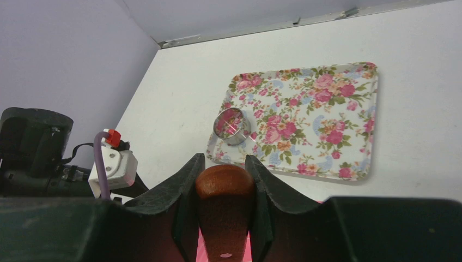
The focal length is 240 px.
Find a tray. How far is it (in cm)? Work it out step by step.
Position in the image: (307, 106)
Opposite edges: (221, 106), (374, 123)
Size in pixels = √((374 − 221)² + (123 − 106)²) = 154 px
Real size ≈ 30.1 cm
Distance from the camera = focal length × real size ÷ size in pixels = 240 × 30.1 ÷ 154 = 46.9 cm
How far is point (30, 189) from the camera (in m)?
0.29
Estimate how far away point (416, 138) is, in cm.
32.5
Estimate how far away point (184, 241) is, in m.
0.07
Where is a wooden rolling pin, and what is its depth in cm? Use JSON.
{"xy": [225, 185], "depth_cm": 9.8}
